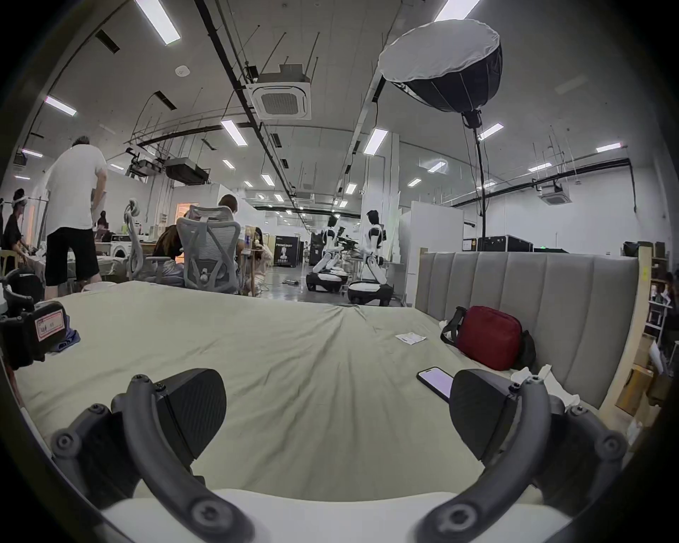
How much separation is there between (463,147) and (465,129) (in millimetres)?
975

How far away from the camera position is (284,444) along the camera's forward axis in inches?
8.59

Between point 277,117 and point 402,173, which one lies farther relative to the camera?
point 402,173

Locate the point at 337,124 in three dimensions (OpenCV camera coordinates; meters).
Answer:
(-0.052, -4.364, 4.967)

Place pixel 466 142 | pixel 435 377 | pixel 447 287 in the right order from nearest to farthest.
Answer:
pixel 435 377 < pixel 447 287 < pixel 466 142

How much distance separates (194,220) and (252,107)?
12.091 feet

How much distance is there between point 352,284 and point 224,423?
10.042 feet

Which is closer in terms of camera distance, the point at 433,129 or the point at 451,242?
the point at 451,242

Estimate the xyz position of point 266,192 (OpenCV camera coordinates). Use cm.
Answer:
(-288.1, -313.9, 725.2)

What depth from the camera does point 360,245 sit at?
120.25 inches

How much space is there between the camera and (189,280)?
1316 millimetres

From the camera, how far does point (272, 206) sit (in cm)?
735.7

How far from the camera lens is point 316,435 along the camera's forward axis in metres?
0.248

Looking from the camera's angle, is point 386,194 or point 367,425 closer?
point 367,425

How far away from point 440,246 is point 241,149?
6.638 m

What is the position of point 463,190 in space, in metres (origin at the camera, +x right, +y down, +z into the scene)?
(4.803, -3.184, 6.484)

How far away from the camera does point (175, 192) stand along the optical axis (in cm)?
528.0

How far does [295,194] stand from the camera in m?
7.484

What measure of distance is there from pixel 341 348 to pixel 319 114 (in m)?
6.110

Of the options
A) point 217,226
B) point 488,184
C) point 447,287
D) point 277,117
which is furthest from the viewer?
point 488,184

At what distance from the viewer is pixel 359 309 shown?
3.493 feet

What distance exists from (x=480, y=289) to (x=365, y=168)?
6589mm

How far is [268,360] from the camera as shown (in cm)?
45.6
